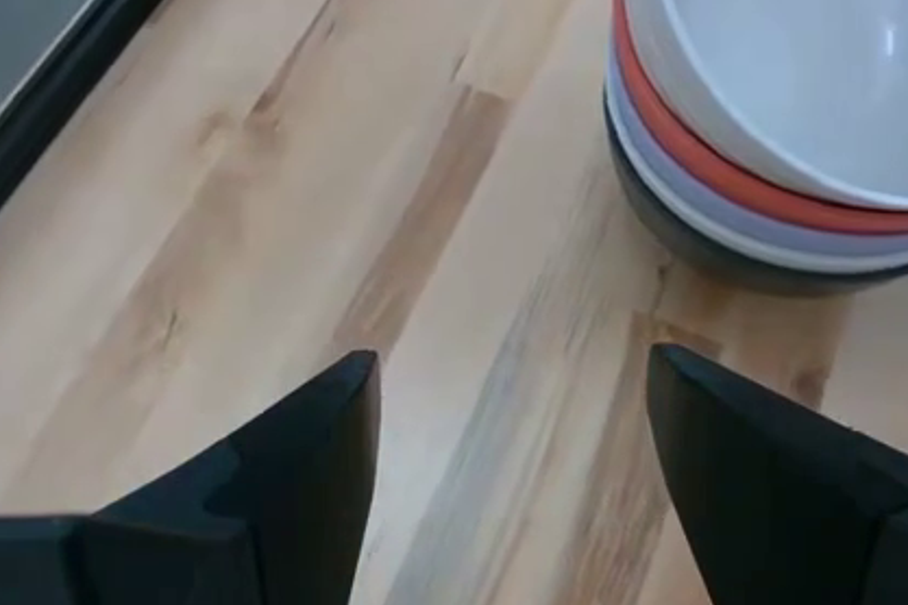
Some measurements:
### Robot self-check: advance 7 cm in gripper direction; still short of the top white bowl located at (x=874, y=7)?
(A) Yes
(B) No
A

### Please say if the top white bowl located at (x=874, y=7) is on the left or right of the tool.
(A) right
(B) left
A

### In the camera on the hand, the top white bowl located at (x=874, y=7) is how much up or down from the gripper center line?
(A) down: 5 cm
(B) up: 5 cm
B

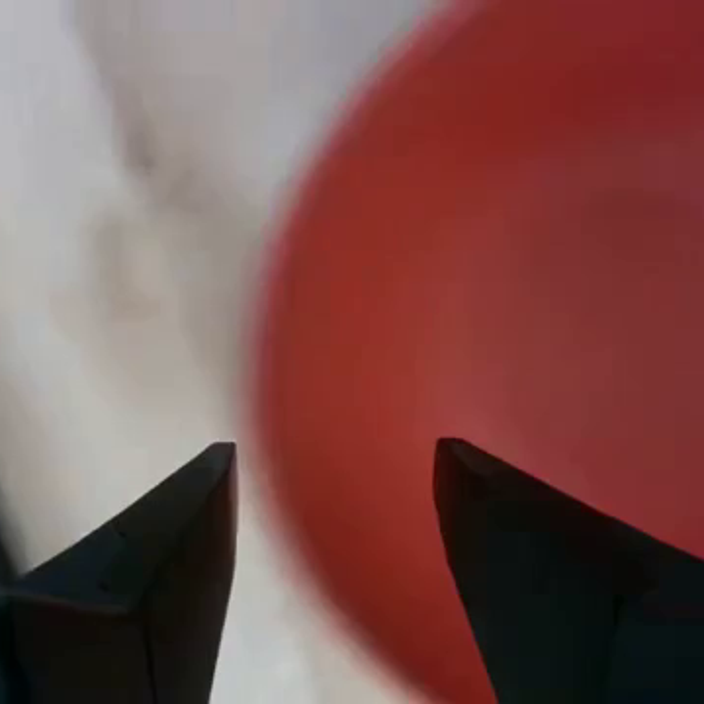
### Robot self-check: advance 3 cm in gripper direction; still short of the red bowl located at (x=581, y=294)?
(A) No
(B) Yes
B

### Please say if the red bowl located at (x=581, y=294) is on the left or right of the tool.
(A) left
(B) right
B

